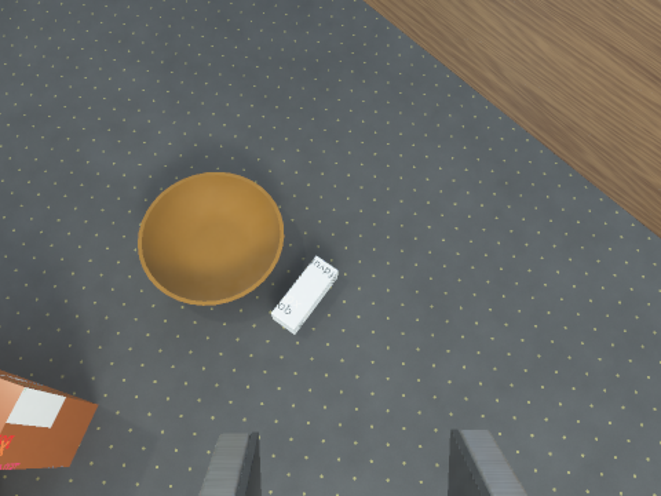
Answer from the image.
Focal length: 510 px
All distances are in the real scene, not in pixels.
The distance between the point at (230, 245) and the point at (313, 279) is 8 cm.
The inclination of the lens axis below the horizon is 68 deg.
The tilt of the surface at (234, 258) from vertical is 90 deg.
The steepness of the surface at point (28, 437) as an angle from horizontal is 90 deg.
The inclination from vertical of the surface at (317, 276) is 90 deg.
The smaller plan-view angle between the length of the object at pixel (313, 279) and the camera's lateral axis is 55 deg.
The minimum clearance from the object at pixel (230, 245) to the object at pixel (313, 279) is 2 cm.
